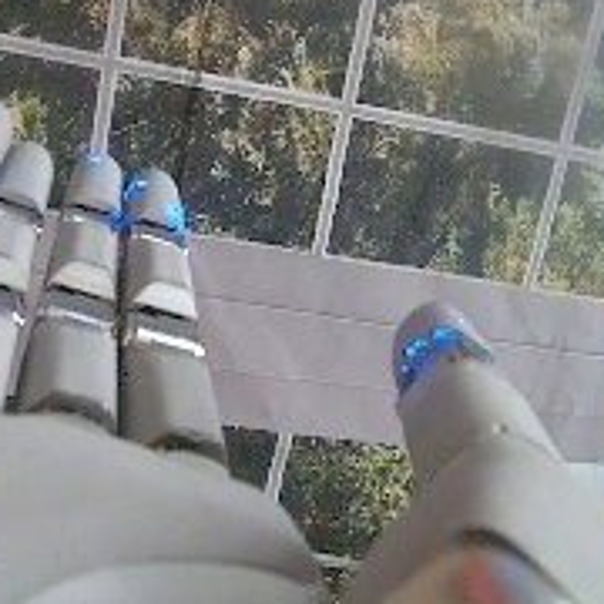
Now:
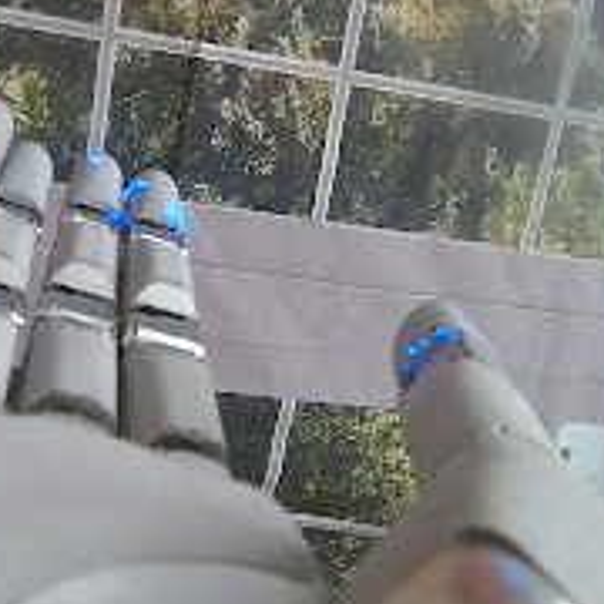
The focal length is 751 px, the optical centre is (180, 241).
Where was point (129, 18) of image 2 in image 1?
[130, 47]
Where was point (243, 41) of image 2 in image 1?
[244, 72]
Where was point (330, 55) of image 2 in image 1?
[333, 88]
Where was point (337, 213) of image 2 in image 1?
[337, 246]
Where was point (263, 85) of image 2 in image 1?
[264, 116]
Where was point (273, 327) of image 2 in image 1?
[272, 360]
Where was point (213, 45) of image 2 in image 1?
[214, 75]
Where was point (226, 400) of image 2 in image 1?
[222, 433]
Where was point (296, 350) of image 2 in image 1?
[295, 383]
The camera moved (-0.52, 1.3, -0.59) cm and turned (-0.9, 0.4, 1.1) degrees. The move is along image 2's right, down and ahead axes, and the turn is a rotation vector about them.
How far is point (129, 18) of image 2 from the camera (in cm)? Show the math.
Match in image 1: (130, 47)
Lens distortion: small, but non-square pixels can throw off triangulation
Depth by eye ≈ 58.4 cm
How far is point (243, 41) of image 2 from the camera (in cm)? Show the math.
Match in image 1: (244, 72)
Lens distortion: small, but non-square pixels can throw off triangulation
Depth by eye ≈ 60.0 cm
